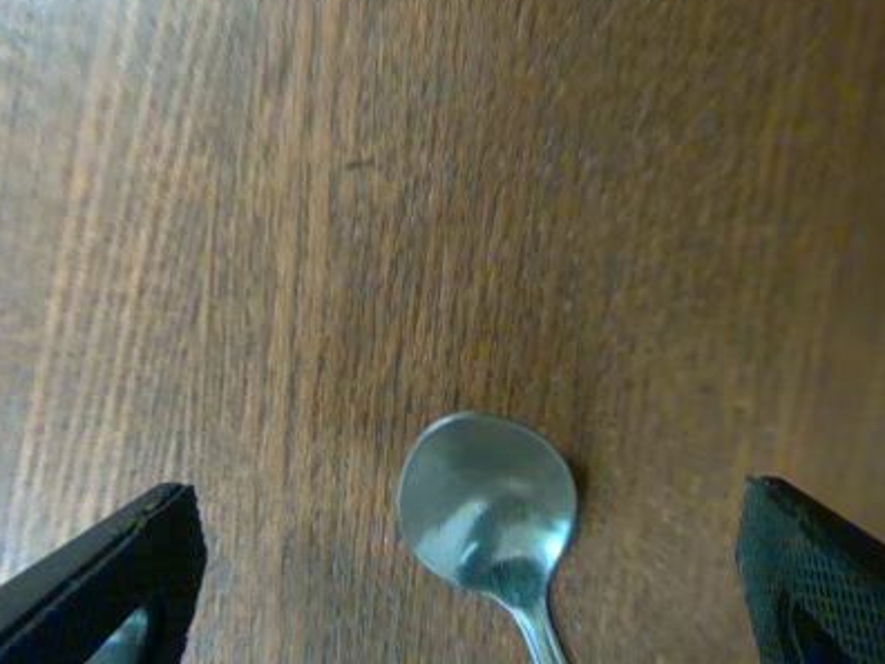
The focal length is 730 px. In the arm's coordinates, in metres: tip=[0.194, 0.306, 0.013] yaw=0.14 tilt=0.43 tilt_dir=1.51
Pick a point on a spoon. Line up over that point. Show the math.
Spoon: pixel (486, 481)
Going straight down, the gripper lands at: (456, 466)
Offset right in the picture ≈ 0.005 m
Offset up in the picture ≈ -0.003 m
Picture right, in the arm's axes = (cos(yaw), sin(yaw)) = (cos(0.14), sin(0.14)) = (0.990, 0.140)
Picture up, in the arm's axes = (-sin(yaw), cos(yaw)) = (-0.140, 0.990)
Move = offset right × picture right + offset up × picture up = 0.005 × (0.990, 0.140) + (-0.003) × (-0.140, 0.990) = (0.005, -0.002) m
Goal = tip + move = (0.194, 0.306) + (0.005, -0.002) = (0.199, 0.304) m
Distance to move = √(0.005² + (-0.002)²) = 0.005 m
Lined up before the move (within 0.02 m)? 0.005 < 0.02, so yes
